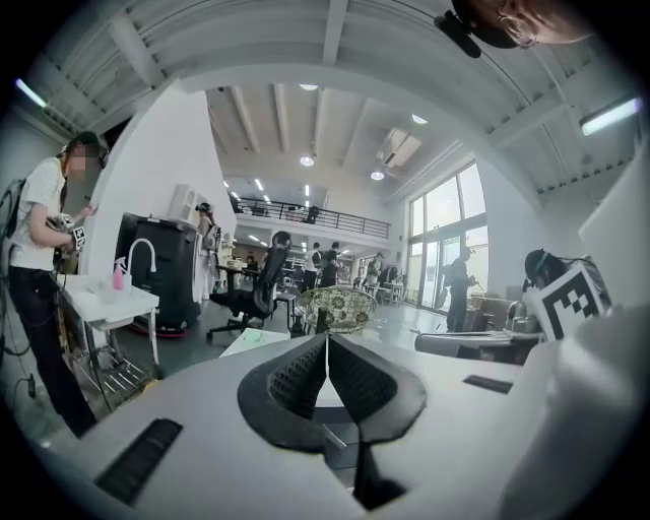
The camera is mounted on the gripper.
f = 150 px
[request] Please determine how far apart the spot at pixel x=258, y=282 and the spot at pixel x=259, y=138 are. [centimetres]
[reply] 678 cm.
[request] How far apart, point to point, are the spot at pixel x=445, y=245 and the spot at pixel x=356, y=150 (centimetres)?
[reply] 464 cm.
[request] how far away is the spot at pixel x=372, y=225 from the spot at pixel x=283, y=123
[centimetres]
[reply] 542 cm.
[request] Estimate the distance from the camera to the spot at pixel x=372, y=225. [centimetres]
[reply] 660 cm.
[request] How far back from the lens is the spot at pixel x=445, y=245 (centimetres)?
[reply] 405 cm.
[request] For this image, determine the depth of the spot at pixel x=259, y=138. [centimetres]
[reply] 510 cm.
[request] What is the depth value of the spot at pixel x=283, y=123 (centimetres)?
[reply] 436 cm.
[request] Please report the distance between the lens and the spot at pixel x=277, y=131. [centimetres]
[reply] 480 cm.
